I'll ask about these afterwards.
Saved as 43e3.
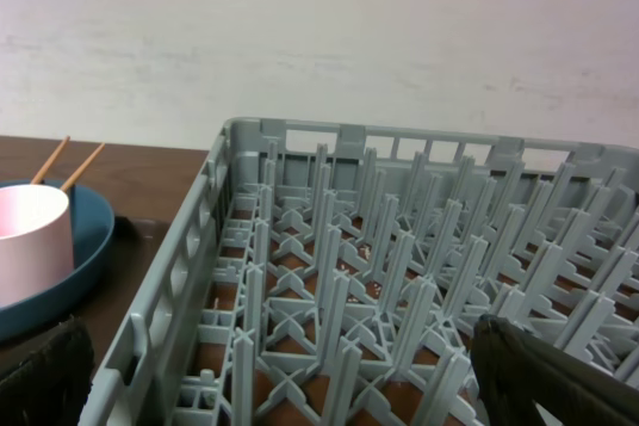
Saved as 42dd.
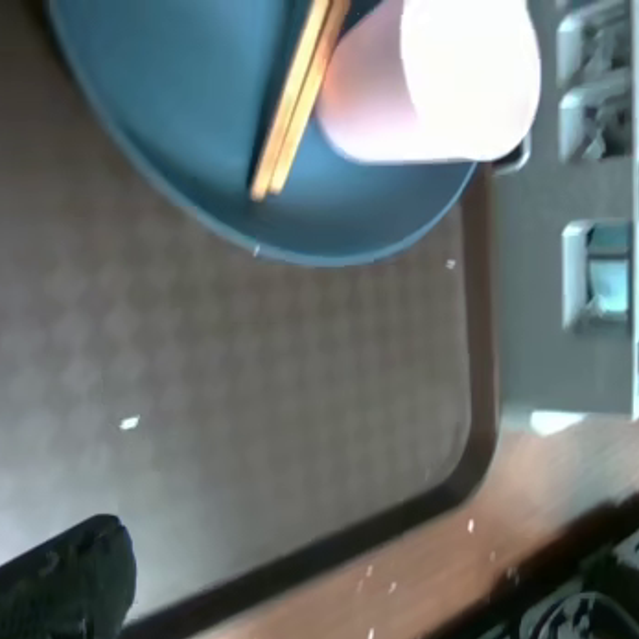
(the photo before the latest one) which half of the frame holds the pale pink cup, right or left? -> Left.
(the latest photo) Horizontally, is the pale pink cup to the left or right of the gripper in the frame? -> Right.
